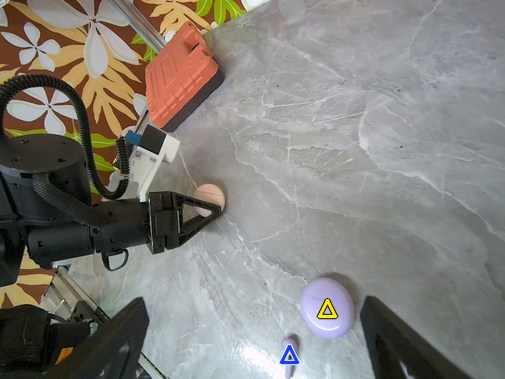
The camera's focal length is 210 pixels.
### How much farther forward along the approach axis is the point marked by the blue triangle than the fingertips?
Around 2.2 in

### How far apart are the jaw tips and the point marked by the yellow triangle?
Around 5.4 in

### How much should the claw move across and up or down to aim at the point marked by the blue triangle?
1.5 in to the right, 5.6 in down

